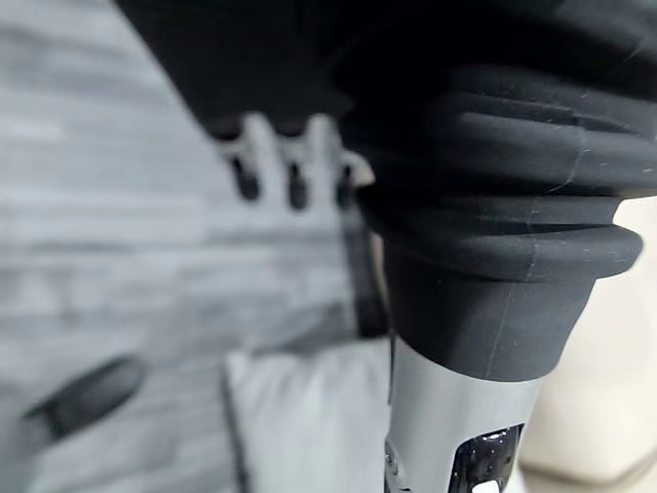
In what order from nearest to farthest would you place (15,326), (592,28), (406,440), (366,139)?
(592,28) → (366,139) → (406,440) → (15,326)

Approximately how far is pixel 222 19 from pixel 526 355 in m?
0.100

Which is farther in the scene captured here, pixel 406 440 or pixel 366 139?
pixel 406 440

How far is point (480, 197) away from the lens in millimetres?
69

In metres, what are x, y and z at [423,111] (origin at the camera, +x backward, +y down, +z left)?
(-0.066, -0.031, -0.018)

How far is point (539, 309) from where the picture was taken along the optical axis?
7.5 centimetres

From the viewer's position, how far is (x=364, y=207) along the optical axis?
0.087 m

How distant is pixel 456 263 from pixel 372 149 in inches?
1.30

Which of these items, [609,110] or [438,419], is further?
[438,419]

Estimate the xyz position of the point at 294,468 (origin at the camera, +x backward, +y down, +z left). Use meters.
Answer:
(-0.439, 0.277, 0.056)

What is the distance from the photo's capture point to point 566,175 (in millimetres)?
62

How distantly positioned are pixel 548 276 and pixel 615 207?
2.2cm

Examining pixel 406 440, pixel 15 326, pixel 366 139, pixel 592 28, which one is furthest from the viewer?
pixel 15 326

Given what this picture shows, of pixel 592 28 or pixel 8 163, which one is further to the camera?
pixel 8 163

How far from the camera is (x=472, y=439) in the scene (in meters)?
0.090

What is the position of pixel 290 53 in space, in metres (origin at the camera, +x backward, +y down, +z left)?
(-0.068, -0.045, 0.010)

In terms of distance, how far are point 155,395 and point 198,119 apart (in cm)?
51.5

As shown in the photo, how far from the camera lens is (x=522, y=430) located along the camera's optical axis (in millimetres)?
93

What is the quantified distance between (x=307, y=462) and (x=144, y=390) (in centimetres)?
26.4

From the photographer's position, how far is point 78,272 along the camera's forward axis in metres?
0.500

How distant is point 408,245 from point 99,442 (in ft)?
1.842

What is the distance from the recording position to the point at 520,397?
0.282 ft

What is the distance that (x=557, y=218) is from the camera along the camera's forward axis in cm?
6.9
